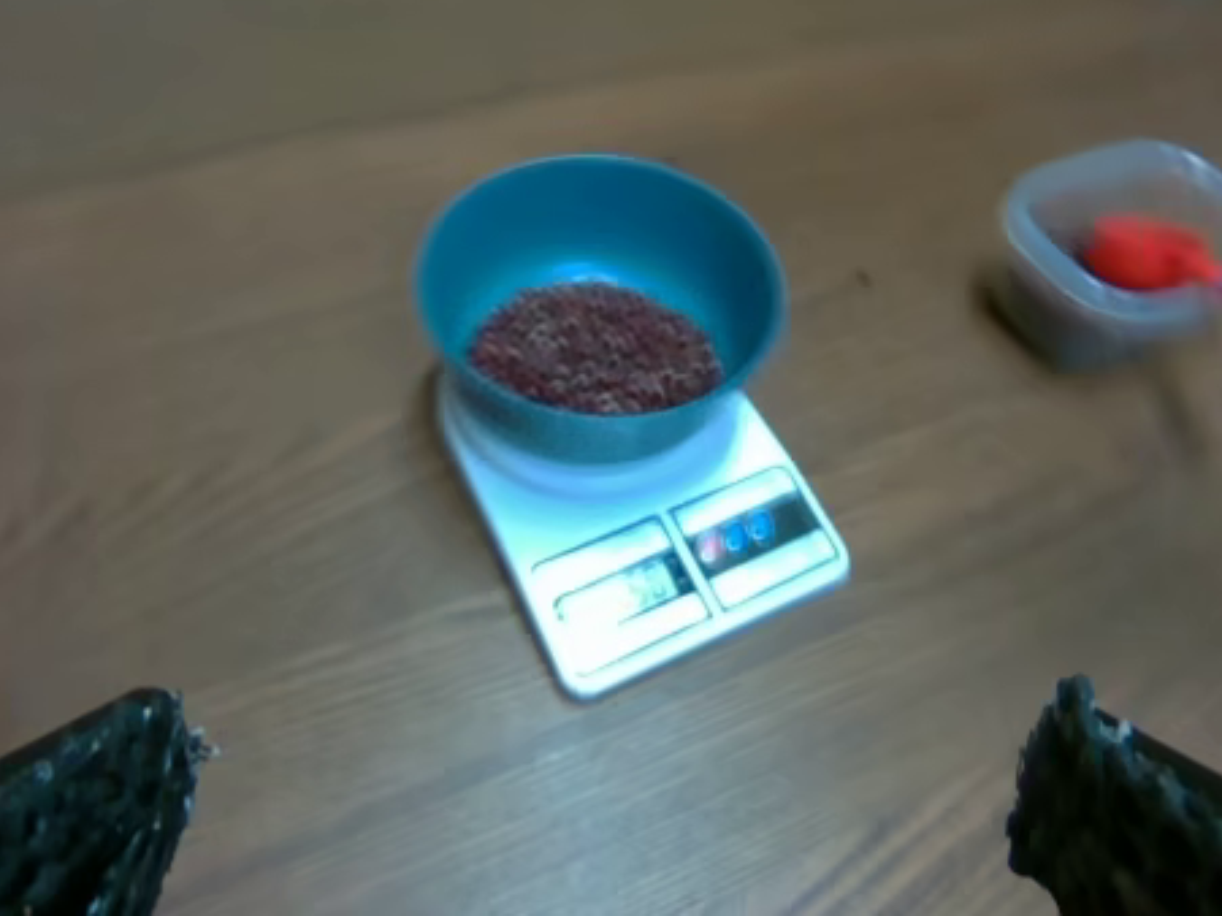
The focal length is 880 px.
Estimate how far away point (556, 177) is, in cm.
45.1
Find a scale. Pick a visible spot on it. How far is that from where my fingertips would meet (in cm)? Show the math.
Where the fingertips would meet: at (612, 742), depth ≈ 9.5 cm
Scale: at (667, 546), depth ≈ 41.9 cm
Ahead = object depth - fingertip depth = 41.9 - 9.5 = 32.4 cm
Right of the fingertips ≈ 2.3 cm
Down from the fingertips ≈ 2.1 cm
Distance = √(ahead² + right² + down²) = √(32.4² + 2.3² + 2.1²) = 32.5 cm
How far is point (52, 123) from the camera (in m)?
0.537
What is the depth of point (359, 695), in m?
0.383
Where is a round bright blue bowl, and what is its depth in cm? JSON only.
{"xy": [578, 215], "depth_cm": 46.8}
